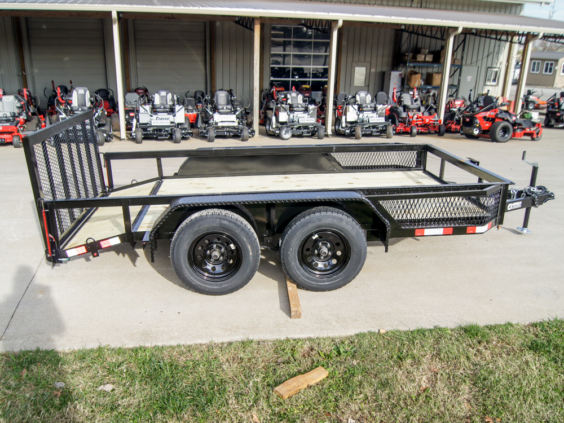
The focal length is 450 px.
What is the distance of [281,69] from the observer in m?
18.0

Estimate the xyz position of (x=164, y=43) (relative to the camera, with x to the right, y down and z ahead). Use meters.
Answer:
(-4.29, -6.17, 16.53)

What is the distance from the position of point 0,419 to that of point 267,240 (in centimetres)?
228

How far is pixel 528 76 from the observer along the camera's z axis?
4353cm

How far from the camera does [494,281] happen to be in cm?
427

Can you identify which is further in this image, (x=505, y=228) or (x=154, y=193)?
(x=505, y=228)

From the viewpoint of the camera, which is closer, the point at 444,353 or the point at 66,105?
the point at 444,353

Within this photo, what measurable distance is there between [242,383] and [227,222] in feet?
4.16

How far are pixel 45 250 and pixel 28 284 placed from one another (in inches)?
29.9

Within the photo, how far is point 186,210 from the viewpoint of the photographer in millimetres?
3699

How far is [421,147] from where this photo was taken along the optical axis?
18.2 feet

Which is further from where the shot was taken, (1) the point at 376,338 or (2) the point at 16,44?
(2) the point at 16,44

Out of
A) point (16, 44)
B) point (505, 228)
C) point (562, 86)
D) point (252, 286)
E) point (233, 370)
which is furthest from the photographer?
point (562, 86)

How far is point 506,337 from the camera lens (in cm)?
334

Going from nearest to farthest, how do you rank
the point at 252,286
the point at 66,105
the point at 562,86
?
1. the point at 252,286
2. the point at 66,105
3. the point at 562,86

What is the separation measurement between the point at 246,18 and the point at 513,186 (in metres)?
11.1

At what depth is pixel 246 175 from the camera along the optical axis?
5270mm

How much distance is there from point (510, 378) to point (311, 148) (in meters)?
3.28

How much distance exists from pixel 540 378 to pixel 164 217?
292cm

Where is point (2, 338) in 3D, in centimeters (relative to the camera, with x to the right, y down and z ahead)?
(-207, 94, 333)

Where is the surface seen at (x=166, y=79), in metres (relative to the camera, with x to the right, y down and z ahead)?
(-4.31, -4.95, 16.86)

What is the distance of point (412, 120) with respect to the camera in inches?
567

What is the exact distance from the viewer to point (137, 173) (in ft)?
28.3
